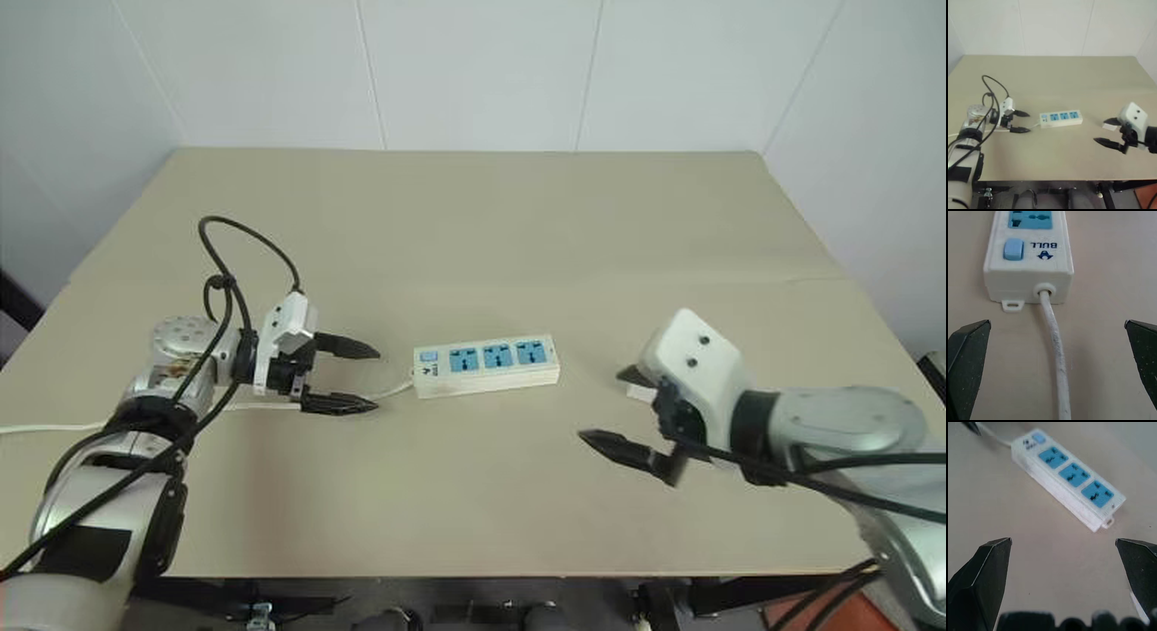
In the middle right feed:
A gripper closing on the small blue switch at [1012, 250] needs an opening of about 0.012m.
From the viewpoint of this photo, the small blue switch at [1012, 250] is 0.127m away.
